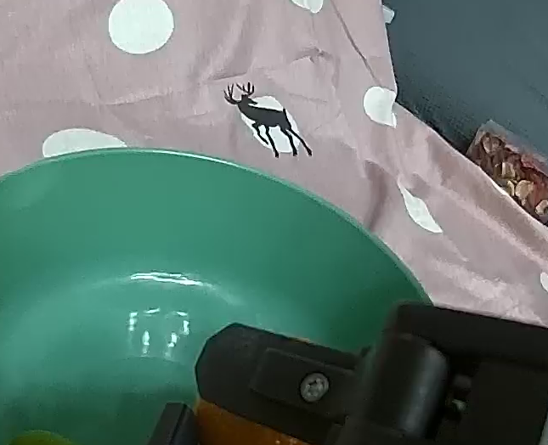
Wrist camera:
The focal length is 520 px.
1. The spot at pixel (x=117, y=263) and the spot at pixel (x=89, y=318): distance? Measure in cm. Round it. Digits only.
3
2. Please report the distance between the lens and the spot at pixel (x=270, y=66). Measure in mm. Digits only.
538
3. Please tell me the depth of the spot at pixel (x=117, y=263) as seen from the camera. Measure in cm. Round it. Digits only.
26
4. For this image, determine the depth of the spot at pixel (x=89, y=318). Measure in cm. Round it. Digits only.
24
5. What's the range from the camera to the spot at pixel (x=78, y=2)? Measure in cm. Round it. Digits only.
47
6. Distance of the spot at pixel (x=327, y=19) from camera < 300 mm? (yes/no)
no
